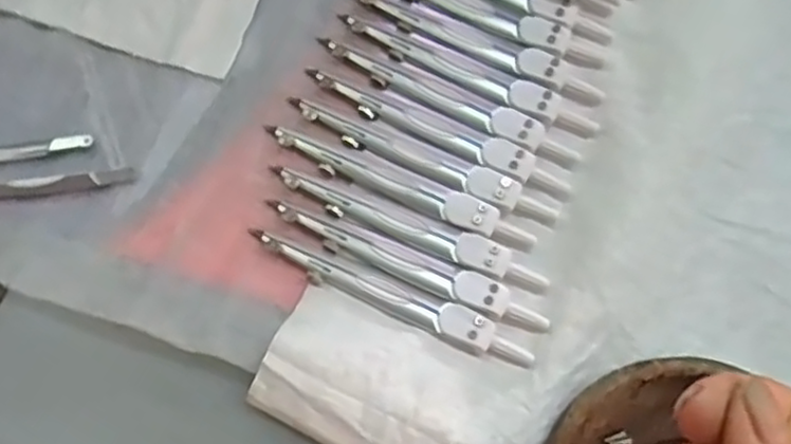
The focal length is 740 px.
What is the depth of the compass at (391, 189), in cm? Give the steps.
Opposite edges: (279, 144), (535, 237)
True size ~ 12.1 cm
Size in the image = sqrt((535 - 279)**2 + (237 - 144)**2) = 272 px
Depth = focal length * true size / size in the image = 740 * 12.1 / 272 = 32.9 cm
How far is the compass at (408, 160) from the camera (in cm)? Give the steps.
Opposite edges: (289, 101), (558, 213)
True size ~ 13.0 cm
Size in the image = sqrt((558 - 289)**2 + (213 - 101)**2) = 291 px
Depth = focal length * true size / size in the image = 740 * 13.0 / 291 = 33.1 cm
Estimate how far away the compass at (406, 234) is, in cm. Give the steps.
Opposite edges: (284, 185), (542, 276)
True size ~ 11.9 cm
Size in the image = sqrt((542 - 284)**2 + (276 - 185)**2) = 274 px
Depth = focal length * true size / size in the image = 740 * 11.9 / 274 = 32.1 cm
